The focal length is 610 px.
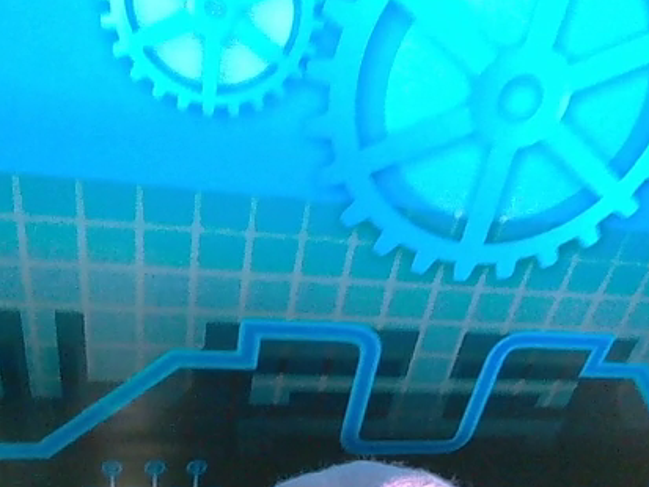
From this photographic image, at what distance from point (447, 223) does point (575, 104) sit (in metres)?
0.119

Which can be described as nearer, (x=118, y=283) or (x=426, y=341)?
(x=118, y=283)

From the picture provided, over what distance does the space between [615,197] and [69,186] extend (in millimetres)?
390

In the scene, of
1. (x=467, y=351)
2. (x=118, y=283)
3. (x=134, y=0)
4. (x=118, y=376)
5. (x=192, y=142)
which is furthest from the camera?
(x=467, y=351)

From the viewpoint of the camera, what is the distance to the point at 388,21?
37.6cm

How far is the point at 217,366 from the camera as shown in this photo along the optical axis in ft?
1.605

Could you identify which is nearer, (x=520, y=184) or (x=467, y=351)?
(x=520, y=184)

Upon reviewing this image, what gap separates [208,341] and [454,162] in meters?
0.230

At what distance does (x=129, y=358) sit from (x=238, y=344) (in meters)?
0.084

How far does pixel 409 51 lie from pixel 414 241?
0.450 ft

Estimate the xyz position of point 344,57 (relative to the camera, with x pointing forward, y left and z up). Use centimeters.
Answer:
(38.4, -1.3, 11.3)

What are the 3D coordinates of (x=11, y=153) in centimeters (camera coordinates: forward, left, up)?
(38.3, 19.0, 5.4)

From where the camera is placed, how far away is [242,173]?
412mm

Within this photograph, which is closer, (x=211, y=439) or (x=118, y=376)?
(x=118, y=376)

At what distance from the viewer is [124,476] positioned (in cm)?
53.7

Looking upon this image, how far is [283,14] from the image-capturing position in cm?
36.6

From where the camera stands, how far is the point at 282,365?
19.67 inches

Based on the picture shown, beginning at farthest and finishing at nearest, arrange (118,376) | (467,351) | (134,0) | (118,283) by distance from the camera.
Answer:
(467,351), (118,376), (118,283), (134,0)

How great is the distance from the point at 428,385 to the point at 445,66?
0.277 meters

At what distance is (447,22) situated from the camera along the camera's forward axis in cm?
38.2

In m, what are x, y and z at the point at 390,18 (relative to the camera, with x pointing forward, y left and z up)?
(0.376, -0.040, 0.134)

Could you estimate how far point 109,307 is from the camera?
1.469 feet

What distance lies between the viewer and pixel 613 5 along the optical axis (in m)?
0.390
